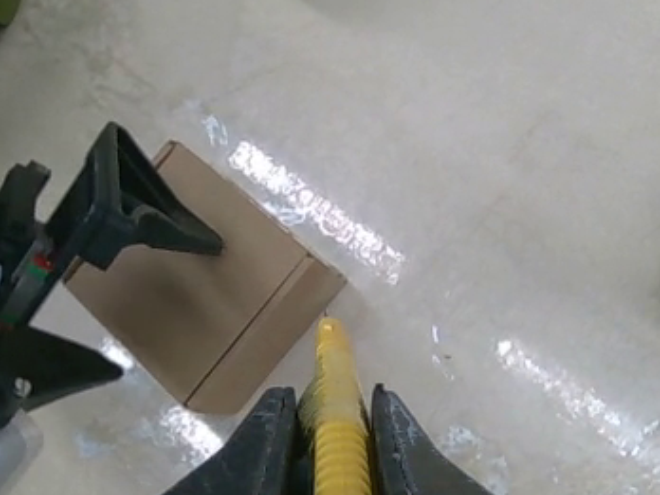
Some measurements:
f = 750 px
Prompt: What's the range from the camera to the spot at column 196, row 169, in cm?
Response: 40.9 centimeters.

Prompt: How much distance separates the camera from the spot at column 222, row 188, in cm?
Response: 40.0 centimeters.

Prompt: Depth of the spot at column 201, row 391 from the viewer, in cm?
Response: 38.1 centimeters.

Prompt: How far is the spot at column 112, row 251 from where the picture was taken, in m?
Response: 0.274 meters.

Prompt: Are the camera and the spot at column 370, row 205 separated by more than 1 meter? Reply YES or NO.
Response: NO.

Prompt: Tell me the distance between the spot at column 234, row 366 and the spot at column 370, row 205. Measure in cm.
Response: 12.5 centimeters.

